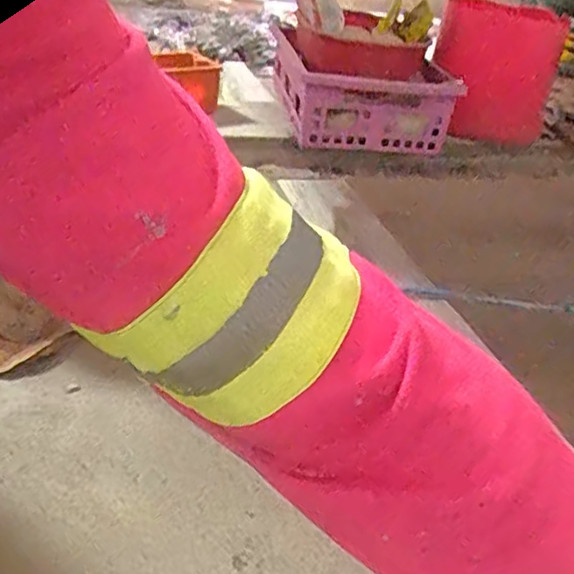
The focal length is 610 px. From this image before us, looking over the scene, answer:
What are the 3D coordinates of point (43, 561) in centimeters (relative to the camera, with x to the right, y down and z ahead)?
(-16.4, 18.4, 41.2)

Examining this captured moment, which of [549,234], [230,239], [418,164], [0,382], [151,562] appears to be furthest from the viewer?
[549,234]

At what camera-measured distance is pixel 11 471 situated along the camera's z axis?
473 mm

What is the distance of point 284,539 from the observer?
17.54 inches

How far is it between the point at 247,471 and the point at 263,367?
1.075 feet

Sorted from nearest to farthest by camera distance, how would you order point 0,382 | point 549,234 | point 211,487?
point 211,487
point 0,382
point 549,234

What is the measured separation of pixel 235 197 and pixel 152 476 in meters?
0.36

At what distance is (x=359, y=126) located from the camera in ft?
1.91

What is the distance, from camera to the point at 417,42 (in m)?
0.59

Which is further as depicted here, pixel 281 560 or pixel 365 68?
pixel 365 68

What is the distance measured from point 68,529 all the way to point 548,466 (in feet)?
1.15

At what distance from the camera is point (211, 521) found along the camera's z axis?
1.488ft

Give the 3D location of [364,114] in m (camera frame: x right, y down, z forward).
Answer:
(0.072, -0.162, 0.573)

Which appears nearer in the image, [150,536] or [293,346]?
[293,346]

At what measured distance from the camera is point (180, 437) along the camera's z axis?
20.25 inches

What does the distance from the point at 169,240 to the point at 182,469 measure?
1.198 feet

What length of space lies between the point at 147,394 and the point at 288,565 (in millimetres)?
201

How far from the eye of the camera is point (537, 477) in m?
0.20

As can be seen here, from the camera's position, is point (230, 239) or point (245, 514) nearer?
point (230, 239)

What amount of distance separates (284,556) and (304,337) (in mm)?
306

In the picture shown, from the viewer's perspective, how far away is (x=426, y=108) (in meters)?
0.57

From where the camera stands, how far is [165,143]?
0.17 meters

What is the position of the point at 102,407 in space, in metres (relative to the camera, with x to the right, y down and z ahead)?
(-0.160, 0.104, 0.533)
